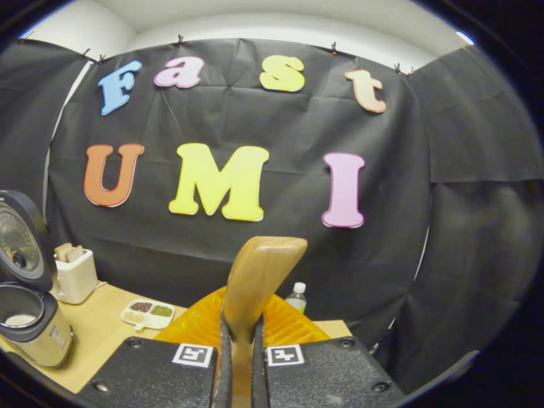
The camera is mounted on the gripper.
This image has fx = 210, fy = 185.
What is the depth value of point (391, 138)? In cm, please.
76.3 cm

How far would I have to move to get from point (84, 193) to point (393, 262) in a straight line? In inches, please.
54.7 in

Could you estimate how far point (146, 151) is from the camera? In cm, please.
68.0 cm

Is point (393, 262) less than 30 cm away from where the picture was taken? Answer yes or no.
No

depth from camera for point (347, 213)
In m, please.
0.725 m

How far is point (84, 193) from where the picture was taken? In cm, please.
61.6 cm

